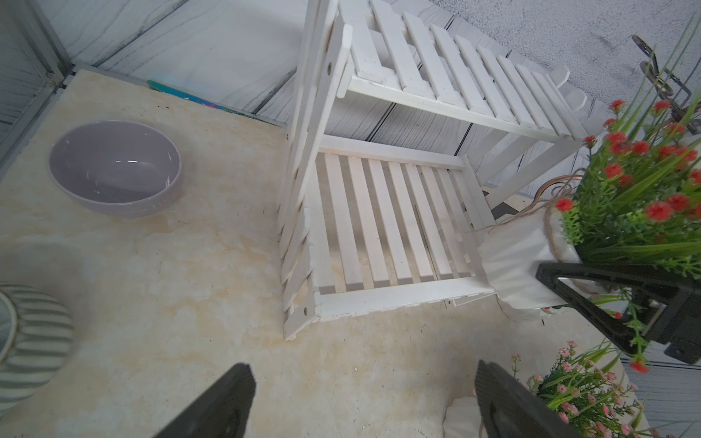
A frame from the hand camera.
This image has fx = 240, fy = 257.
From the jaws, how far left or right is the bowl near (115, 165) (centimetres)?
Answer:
left 30.7 centimetres
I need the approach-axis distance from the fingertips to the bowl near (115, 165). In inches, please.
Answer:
about 9.8 inches
